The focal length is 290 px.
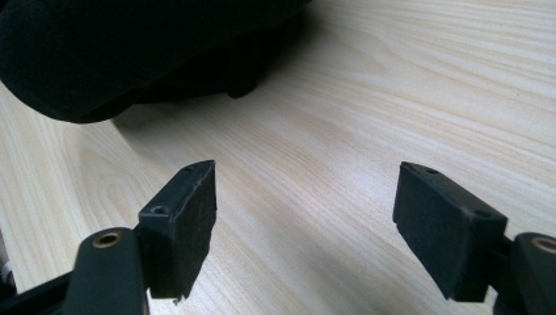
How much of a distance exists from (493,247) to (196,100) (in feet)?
0.641

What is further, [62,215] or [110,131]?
[110,131]

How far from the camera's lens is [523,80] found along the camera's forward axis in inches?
5.88

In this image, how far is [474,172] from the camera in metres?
0.132

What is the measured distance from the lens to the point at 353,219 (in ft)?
0.445

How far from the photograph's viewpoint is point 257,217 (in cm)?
14.9

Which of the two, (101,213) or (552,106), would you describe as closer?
(552,106)

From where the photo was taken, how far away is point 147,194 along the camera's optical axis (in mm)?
176

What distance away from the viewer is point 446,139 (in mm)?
144

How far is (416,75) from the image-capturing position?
0.170m

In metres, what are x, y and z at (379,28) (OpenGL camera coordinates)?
(0.072, 0.091, -0.200)

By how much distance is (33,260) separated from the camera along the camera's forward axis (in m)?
0.172

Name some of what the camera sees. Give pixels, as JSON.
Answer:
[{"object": "cap", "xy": [133, 45]}]

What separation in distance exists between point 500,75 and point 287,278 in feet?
0.512

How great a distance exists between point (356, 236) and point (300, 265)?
29mm

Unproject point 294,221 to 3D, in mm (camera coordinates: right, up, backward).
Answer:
(8, -32, -143)

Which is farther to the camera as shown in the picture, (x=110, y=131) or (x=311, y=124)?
(x=110, y=131)

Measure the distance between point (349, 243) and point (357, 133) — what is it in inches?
2.45
